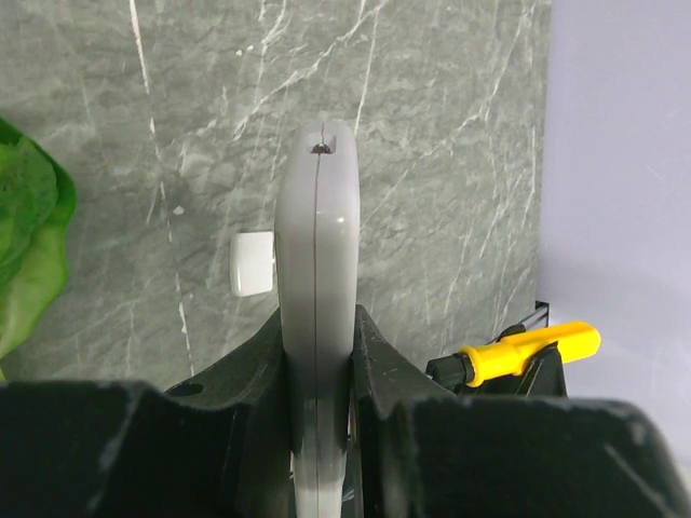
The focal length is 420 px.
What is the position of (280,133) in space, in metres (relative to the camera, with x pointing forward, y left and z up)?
(0.333, 0.050, 0.101)

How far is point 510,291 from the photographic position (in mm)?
653

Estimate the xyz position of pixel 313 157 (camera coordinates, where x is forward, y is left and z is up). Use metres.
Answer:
(0.091, 0.007, 0.023)

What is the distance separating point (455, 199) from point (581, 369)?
455 millimetres

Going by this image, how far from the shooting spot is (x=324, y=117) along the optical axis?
360 millimetres

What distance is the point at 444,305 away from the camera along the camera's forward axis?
1.739 ft

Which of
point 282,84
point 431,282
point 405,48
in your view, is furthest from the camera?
point 431,282

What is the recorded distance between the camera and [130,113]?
25.8 centimetres

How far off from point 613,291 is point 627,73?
0.327 metres

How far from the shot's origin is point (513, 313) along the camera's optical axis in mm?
674

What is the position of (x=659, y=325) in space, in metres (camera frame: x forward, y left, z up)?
(0.639, -0.482, -0.097)

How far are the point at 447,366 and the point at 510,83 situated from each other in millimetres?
508

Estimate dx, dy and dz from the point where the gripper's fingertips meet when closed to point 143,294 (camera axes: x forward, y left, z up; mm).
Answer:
(130, 128, -4)

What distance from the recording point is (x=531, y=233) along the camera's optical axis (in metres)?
0.679

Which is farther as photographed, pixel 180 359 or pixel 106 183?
pixel 180 359

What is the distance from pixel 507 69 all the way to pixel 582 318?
43.6 centimetres

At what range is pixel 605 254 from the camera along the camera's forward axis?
2.193ft

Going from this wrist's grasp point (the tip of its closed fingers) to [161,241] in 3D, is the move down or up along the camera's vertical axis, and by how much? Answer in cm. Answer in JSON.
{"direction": "up", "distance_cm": 3.1}

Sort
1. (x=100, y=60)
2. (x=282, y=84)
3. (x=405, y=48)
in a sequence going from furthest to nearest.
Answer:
(x=405, y=48)
(x=282, y=84)
(x=100, y=60)

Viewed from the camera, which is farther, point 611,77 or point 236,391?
point 611,77

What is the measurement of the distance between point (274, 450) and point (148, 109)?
25.5cm

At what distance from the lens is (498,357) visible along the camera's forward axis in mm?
192

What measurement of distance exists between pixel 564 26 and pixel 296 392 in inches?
29.37

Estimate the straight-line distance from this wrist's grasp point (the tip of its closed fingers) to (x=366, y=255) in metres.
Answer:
0.273

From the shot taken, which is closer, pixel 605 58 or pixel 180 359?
pixel 180 359

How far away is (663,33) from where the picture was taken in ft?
1.831

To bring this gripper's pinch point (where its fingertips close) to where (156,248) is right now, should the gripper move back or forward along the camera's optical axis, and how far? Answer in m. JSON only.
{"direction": "forward", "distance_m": 0.132}
